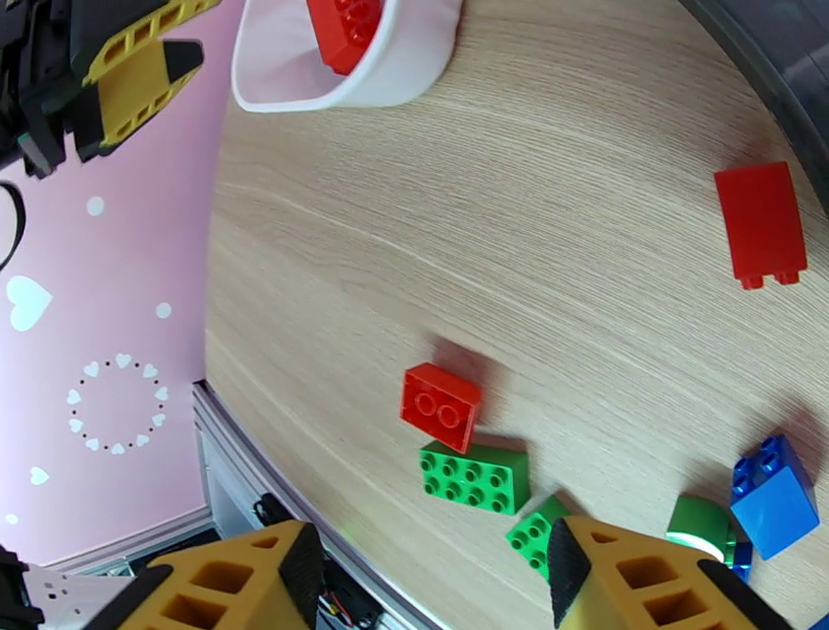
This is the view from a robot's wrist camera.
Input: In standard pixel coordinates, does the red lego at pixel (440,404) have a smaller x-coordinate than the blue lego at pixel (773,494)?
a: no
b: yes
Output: b
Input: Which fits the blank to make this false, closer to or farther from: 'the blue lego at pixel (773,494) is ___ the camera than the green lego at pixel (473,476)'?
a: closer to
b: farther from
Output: b
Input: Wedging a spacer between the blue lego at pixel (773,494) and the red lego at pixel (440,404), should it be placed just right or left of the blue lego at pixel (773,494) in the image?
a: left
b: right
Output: a
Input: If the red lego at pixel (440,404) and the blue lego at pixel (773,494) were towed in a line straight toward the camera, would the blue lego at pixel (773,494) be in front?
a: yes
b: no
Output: a
